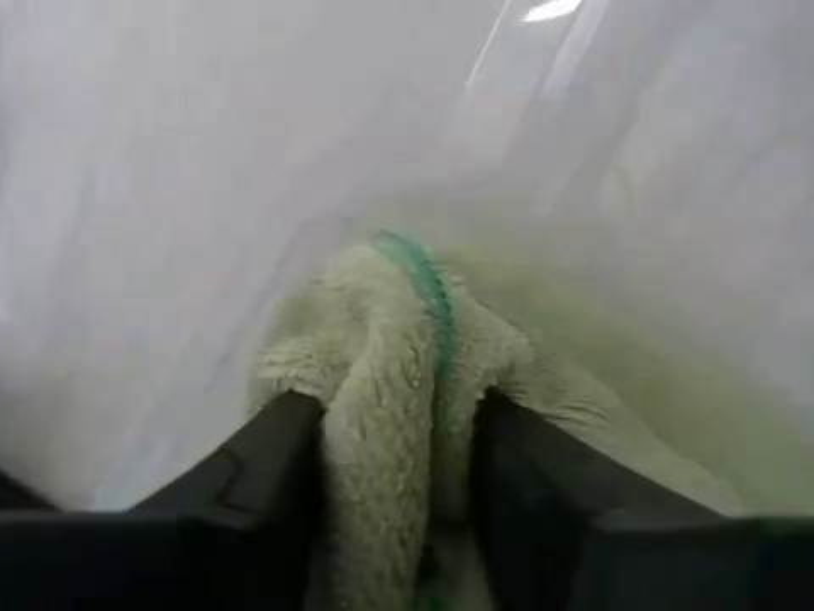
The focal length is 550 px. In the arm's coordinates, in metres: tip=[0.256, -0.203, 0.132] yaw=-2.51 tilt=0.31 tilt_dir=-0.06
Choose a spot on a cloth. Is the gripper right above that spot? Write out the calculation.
Cloth: pixel (390, 345)
Spot straight below the gripper: (394, 406)
Error right in the image ≈ 0.001 m
Error up in the image ≈ 0.015 m
Image right, in the arm's axes = (cos(yaw), sin(yaw)) = (cos(-2.51), sin(-2.51)) = (-0.807, -0.590)
Image up, in the arm's axes = (-sin(yaw), cos(yaw)) = (0.590, -0.807)
Move = error right * image right + error up * image up = 0.001 * (-0.807, -0.590) + 0.015 * (0.590, -0.807) = (0.008, -0.013) m
Target = tip + move = (0.256, -0.203) + (0.008, -0.013) = (0.264, -0.216) m
Length of the move = sqrt(0.008^2 + (-0.013)^2) = 0.015 m
Lined up (within 0.02 m)? 0.015 < 0.02, so yes
